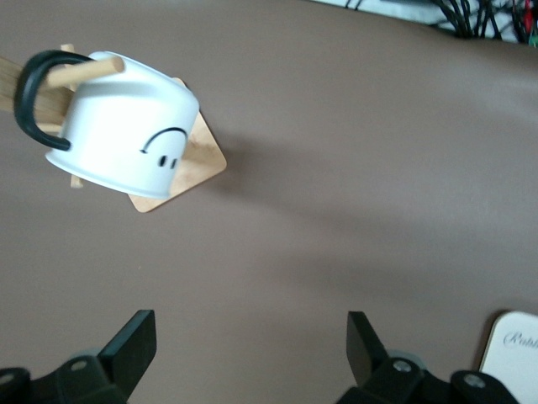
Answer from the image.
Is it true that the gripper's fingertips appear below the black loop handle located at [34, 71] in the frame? Yes.
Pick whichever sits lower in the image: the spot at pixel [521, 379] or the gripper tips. The spot at pixel [521, 379].
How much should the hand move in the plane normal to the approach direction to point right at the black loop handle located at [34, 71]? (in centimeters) Left: 12.9cm, up: 13.8cm.
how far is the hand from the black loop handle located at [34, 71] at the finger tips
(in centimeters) Approximately 19.2cm.
